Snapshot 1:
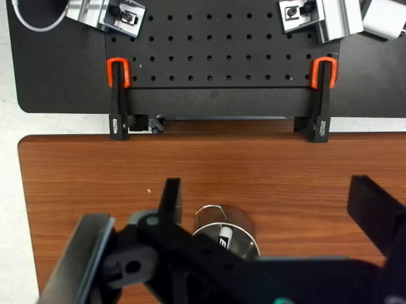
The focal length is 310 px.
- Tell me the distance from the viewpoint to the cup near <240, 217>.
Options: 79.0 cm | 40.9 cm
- 40.9 cm
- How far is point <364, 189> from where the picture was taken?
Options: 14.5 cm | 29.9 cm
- 14.5 cm
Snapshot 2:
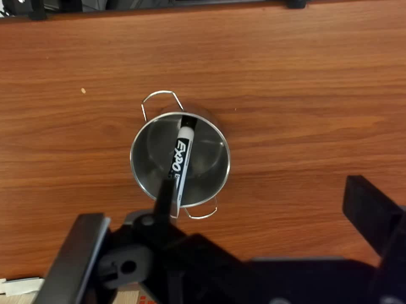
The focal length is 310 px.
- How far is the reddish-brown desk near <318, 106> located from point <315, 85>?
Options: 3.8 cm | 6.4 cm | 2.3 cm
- 2.3 cm
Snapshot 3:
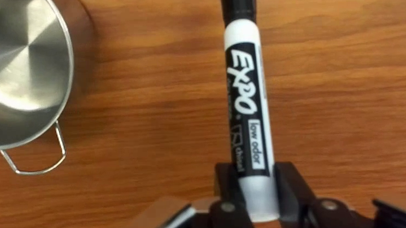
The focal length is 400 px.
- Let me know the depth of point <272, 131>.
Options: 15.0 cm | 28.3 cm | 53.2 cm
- 28.3 cm
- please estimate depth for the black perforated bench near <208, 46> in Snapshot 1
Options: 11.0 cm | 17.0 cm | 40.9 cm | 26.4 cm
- 40.9 cm
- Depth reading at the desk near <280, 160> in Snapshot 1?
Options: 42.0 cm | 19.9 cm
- 42.0 cm
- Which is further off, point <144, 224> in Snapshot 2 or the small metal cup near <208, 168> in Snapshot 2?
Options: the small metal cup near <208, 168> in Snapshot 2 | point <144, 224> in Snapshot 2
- the small metal cup near <208, 168> in Snapshot 2
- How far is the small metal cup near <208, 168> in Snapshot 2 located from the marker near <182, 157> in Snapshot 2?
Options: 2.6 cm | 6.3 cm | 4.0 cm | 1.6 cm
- 6.3 cm
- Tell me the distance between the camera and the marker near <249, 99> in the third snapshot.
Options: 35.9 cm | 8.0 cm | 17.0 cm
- 17.0 cm
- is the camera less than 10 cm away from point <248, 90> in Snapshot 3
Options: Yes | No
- No
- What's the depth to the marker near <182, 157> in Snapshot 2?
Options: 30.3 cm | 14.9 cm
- 30.3 cm
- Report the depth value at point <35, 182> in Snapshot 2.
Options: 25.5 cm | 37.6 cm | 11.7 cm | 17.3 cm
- 37.6 cm
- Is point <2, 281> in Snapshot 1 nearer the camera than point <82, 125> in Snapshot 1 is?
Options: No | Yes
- No
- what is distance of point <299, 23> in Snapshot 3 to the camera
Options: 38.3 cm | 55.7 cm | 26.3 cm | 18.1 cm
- 26.3 cm
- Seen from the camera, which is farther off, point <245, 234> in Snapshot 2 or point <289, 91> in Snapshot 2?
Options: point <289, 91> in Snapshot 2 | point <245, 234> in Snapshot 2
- point <245, 234> in Snapshot 2
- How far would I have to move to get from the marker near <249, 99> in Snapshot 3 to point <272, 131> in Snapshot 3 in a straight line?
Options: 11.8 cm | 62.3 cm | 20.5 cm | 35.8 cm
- 11.8 cm
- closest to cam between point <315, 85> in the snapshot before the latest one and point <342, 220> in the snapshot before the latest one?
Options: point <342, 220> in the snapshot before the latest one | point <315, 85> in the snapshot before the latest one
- point <315, 85> in the snapshot before the latest one
